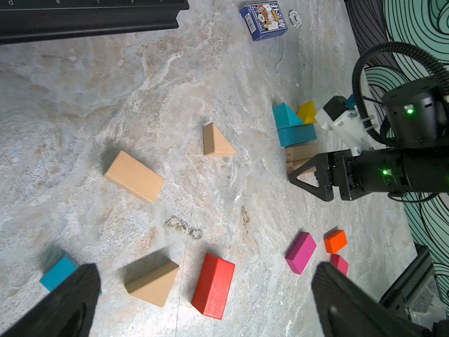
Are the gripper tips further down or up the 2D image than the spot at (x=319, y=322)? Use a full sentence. In the 2D image, the gripper tips appear further up.
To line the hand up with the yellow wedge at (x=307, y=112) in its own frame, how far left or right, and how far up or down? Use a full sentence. In the gripper frame, pointing the fingers straight at the yellow wedge at (x=307, y=112) calls for a shift of 19.3 centimetres right and 4.3 centimetres down.
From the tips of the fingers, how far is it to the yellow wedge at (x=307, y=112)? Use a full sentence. The yellow wedge at (x=307, y=112) is located 38.7 centimetres from the end effector's fingertips.
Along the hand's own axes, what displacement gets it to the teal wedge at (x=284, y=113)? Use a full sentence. Measured from the fingertips in the gripper's own frame, the teal wedge at (x=284, y=113) lies 14.1 centimetres right, 3.6 centimetres down and 30.6 centimetres forward.
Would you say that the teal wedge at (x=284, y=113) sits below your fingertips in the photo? No.
